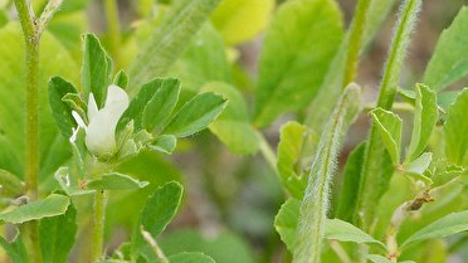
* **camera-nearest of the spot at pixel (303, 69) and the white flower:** The white flower.
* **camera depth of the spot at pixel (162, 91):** 33.1 centimeters.
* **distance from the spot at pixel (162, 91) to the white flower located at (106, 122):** 1.5 centimeters.
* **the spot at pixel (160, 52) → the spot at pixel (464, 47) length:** 6.6 centimeters.
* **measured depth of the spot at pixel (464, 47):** 36.2 centimeters.
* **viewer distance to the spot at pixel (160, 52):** 36.4 centimeters.
